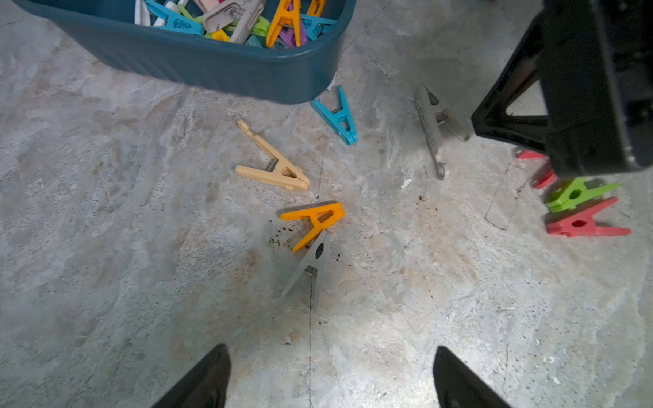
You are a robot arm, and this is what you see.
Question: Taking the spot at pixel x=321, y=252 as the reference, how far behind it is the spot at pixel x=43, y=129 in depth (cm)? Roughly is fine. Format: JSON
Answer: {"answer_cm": 4}

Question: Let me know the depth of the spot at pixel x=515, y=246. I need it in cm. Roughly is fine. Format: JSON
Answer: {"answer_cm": 19}

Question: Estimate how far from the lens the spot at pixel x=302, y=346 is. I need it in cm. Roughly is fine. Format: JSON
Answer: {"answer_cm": 17}

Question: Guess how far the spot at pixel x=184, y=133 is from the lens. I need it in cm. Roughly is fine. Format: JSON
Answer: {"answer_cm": 21}

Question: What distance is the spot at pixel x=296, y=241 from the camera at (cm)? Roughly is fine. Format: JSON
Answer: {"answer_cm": 19}

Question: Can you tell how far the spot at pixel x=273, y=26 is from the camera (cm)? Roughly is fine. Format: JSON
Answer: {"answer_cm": 20}

